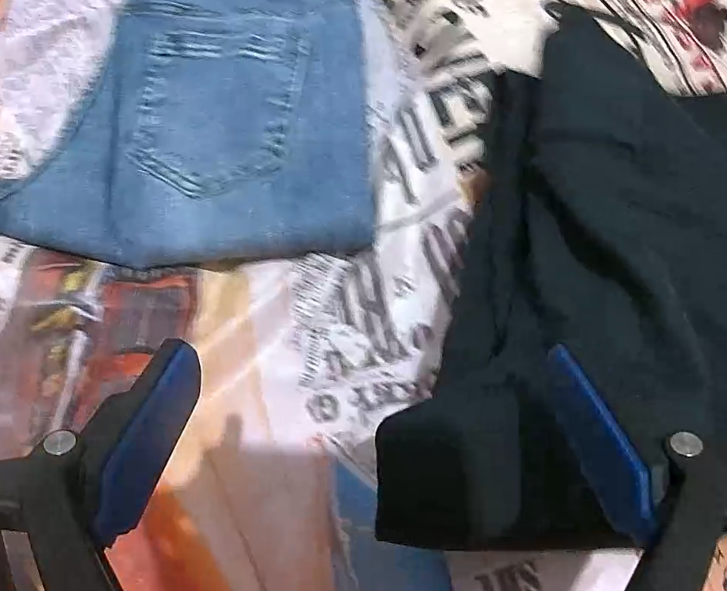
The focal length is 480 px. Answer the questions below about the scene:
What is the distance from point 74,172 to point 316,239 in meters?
0.16

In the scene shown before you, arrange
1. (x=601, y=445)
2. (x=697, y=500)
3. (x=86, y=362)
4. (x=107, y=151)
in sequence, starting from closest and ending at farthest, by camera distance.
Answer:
(x=697, y=500), (x=601, y=445), (x=86, y=362), (x=107, y=151)

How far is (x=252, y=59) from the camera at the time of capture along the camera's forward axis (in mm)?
295

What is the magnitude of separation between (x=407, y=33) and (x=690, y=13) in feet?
1.09

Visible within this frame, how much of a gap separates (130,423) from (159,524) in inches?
6.05

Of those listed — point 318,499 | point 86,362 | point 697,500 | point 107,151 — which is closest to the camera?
point 697,500

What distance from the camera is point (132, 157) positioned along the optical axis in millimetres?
269

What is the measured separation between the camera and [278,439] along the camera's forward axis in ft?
0.70

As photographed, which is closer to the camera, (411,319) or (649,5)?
(411,319)

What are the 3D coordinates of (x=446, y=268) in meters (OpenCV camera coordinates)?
(0.044, -0.014, 0.247)

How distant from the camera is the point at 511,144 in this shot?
21.5cm

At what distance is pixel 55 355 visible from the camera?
0.733 ft

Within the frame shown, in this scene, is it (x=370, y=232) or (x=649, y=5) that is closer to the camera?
(x=370, y=232)

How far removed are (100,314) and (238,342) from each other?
81 millimetres

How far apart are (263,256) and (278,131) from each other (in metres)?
0.08

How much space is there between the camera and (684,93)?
281 millimetres

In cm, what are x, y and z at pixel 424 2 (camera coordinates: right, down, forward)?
(4.2, -20.0, 28.1)

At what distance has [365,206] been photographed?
0.822 ft

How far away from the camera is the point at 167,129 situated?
10.87 inches

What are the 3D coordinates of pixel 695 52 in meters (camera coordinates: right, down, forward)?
(0.284, -0.192, 0.288)

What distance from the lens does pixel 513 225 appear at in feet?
0.67

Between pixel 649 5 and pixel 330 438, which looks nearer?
pixel 330 438

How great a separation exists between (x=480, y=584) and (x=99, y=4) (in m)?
0.45
